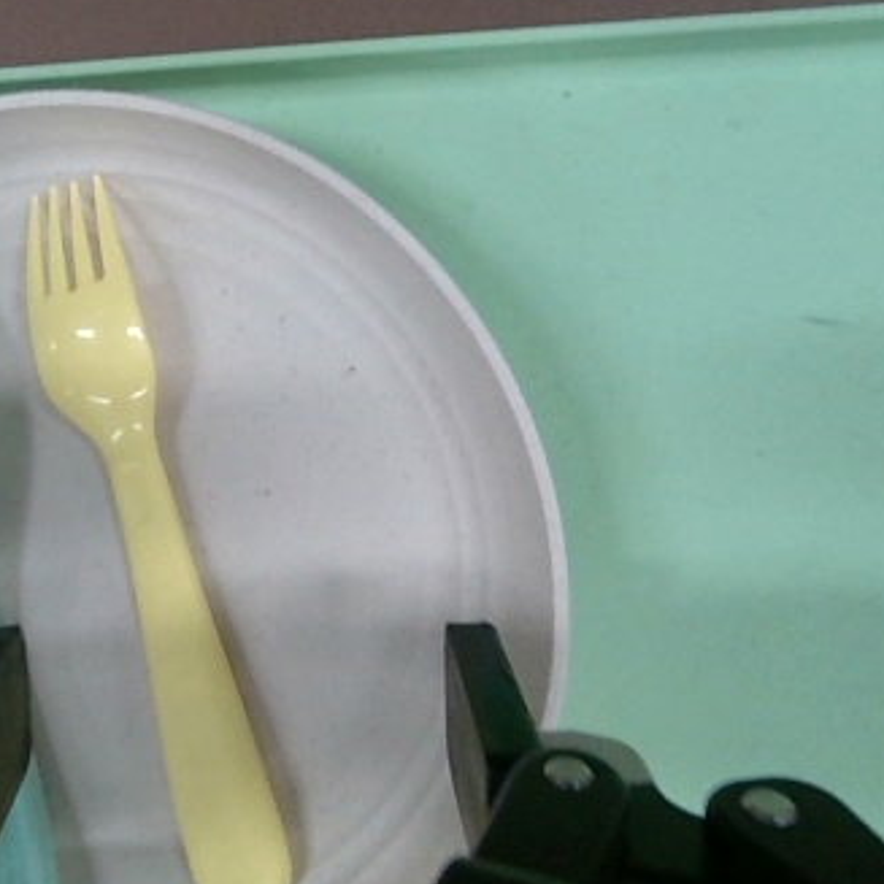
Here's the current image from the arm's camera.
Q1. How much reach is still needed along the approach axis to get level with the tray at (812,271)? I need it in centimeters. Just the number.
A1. 6

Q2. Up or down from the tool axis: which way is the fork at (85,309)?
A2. up

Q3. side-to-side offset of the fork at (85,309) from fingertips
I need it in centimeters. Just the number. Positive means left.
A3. 3

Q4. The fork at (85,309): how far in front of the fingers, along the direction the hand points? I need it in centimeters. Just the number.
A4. 6

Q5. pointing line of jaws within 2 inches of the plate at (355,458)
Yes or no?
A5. yes

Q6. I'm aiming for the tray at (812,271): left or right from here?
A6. right

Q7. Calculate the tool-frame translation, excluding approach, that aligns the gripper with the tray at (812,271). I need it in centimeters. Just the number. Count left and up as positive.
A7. (-12, 6)

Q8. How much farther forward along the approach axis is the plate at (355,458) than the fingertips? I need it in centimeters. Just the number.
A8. 6

